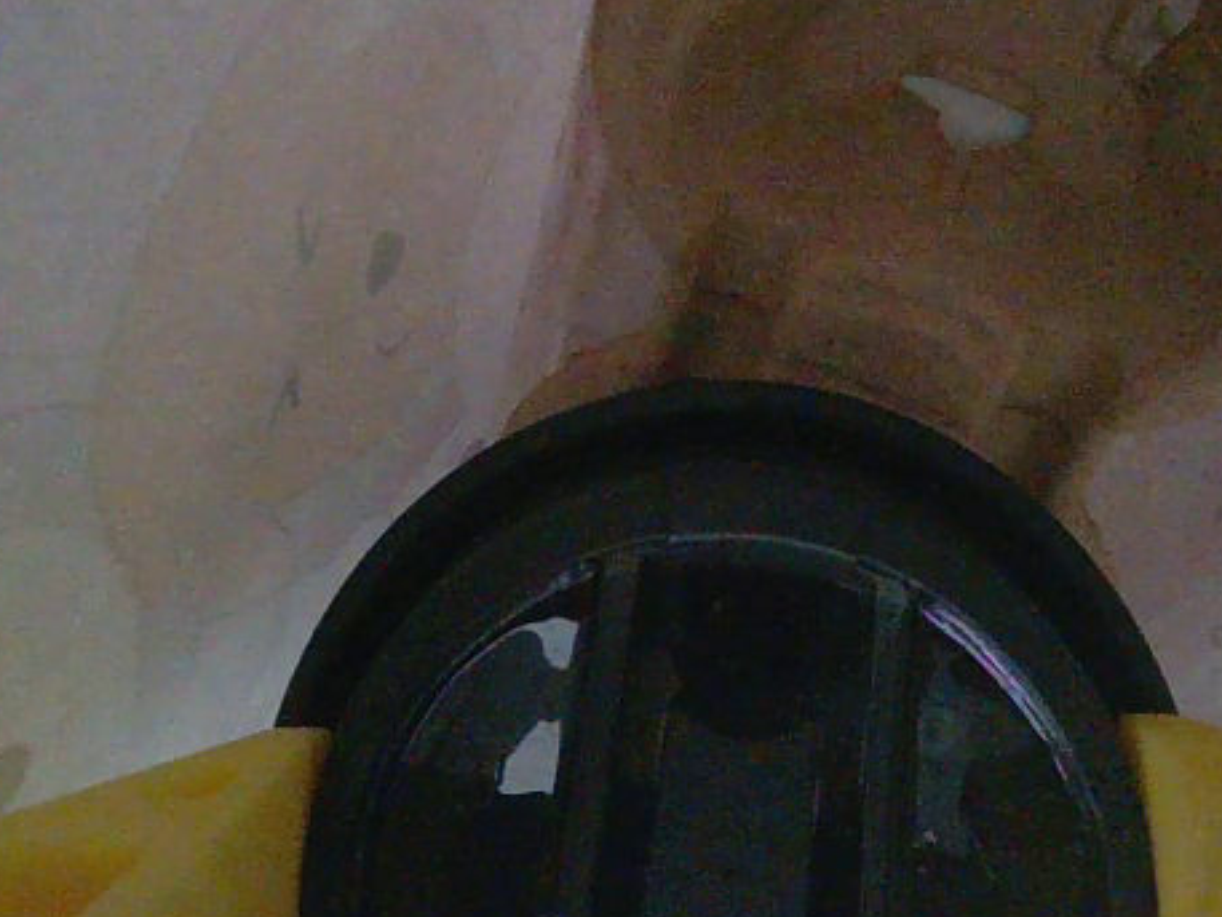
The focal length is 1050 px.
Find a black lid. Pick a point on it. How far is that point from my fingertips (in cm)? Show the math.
Where the fingertips would meet: pixel (723, 773), depth: about 9.3 cm
Black lid: pixel (723, 736), depth: about 8.2 cm
Ahead = object depth - fingertip depth = 8.2 - 9.3 = -1.1 cm
Right of the fingertips: about 0.0 cm
Down from the fingertips: about -0.7 cm
Total distance = sqrt(ahead^2 + right^2 + down^2) = sqrt((-1.1)^2 + 0.0^2 + (-0.7)^2) = 1.3 cm
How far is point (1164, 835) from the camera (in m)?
0.079
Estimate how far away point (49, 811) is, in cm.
7.5
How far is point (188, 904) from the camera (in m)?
0.066
